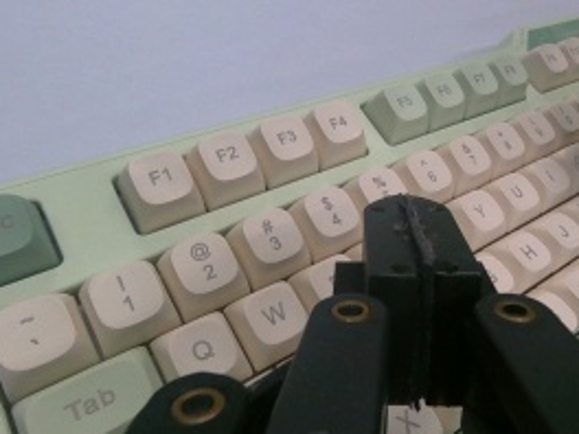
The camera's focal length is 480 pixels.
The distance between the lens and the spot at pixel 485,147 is 0.160 m.
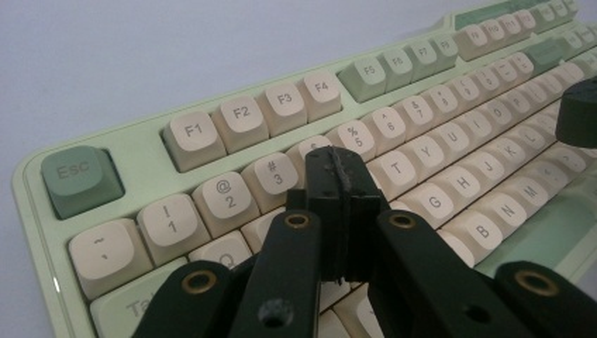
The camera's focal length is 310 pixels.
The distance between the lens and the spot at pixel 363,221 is 0.075 m.
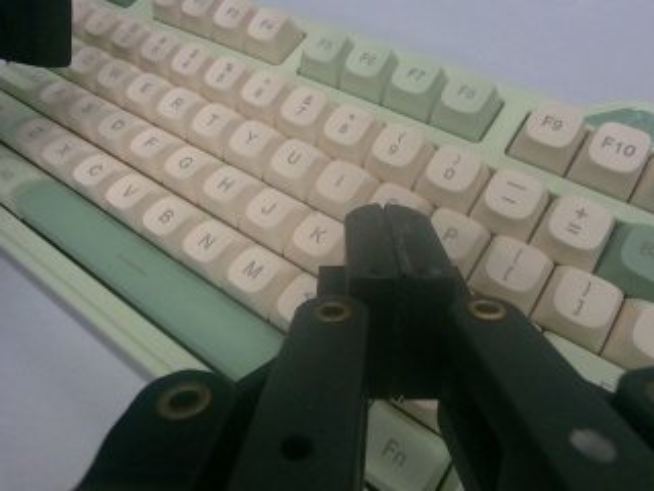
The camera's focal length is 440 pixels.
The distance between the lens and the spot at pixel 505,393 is 0.052 m.
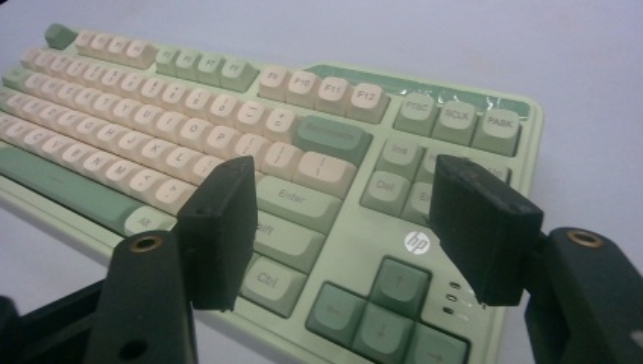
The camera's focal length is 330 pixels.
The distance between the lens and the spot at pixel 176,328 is 0.051 m.
